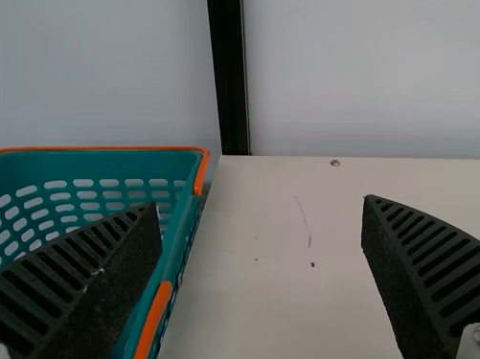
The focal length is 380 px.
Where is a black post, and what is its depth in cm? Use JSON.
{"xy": [231, 76], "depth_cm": 50.4}
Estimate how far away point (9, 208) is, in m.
0.463
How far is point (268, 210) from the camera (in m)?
0.468
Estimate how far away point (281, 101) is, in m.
0.558
